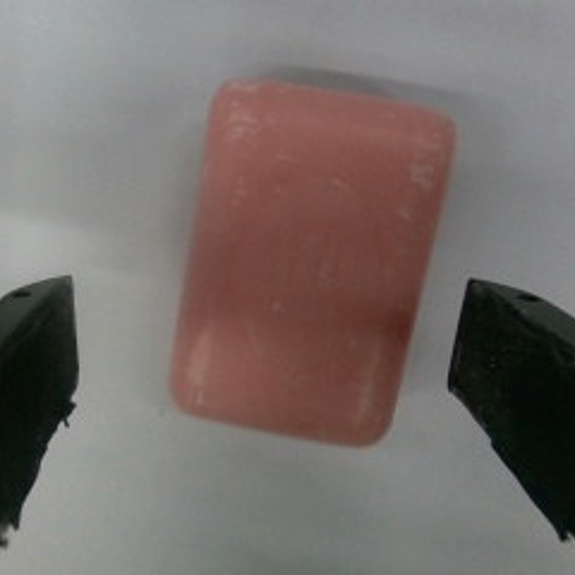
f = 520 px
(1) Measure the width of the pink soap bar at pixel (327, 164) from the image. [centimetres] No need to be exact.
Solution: 5 centimetres
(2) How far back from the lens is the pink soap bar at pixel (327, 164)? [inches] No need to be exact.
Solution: 4 inches
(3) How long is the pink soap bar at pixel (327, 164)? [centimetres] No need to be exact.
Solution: 7 centimetres
